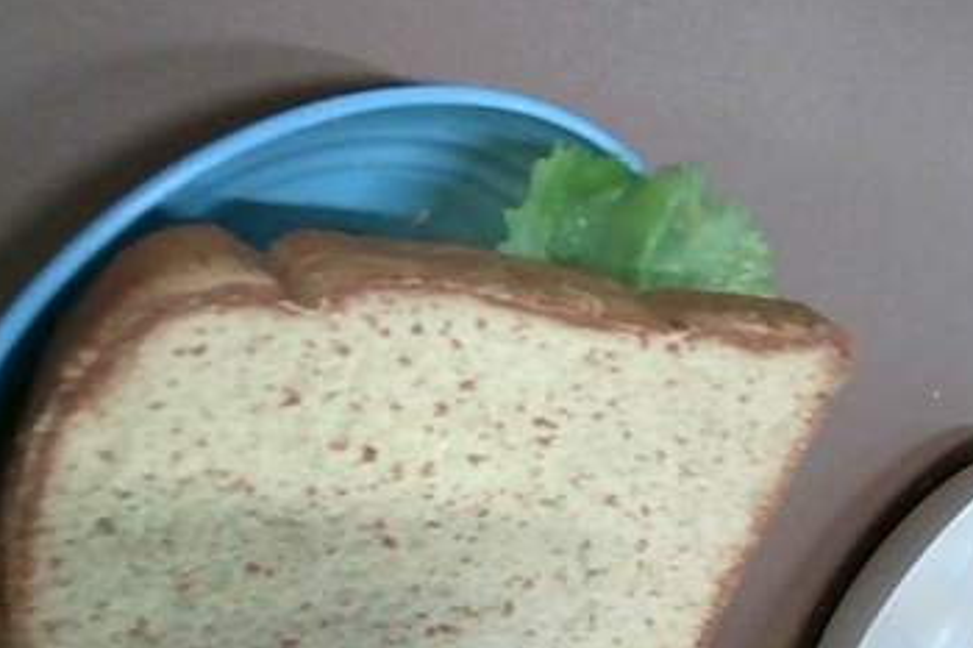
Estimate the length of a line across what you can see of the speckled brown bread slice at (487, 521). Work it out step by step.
Actual size ~ 14.6 cm
Opposite edges: (1, 483), (754, 543)
Apparent size = sqrt((754 - 1)**2 + (543 - 483)**2) = 755 px
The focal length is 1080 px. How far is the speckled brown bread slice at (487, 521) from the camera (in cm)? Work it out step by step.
Distance = focal length * actual size / apparent size = 1080 * 14.6 / 755 = 20.9 cm
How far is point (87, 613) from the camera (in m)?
0.188
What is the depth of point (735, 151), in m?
0.289
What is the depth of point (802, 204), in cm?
31.6
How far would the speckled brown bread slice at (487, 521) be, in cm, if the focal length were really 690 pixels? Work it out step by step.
Distance = focal length * actual size / apparent size = 690 * 14.6 / 755 = 13.3 cm
